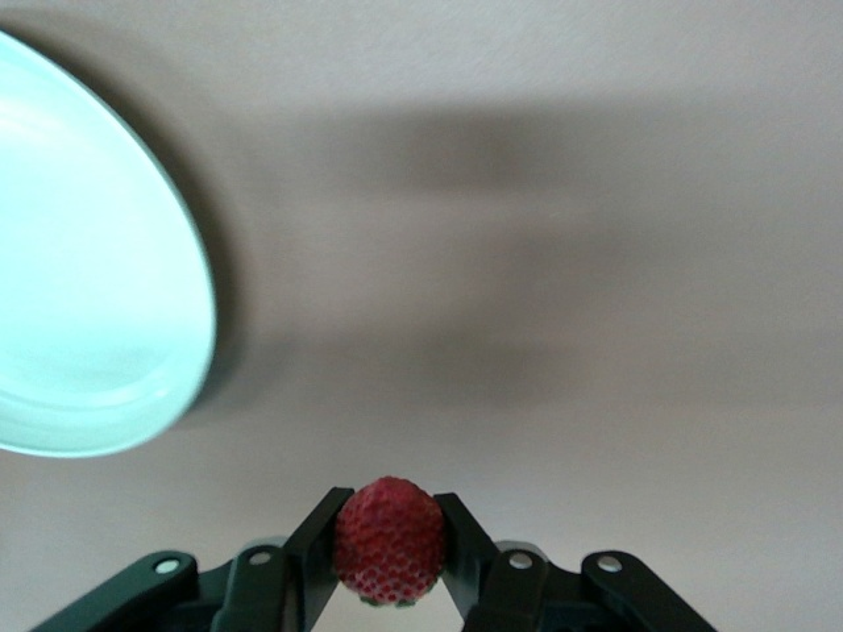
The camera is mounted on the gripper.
What's the grasp width for the strawberry in cm? 3.0 centimeters.
Tell me the distance from the viewpoint to the strawberry. (Unit: cm) 13.0 centimeters.
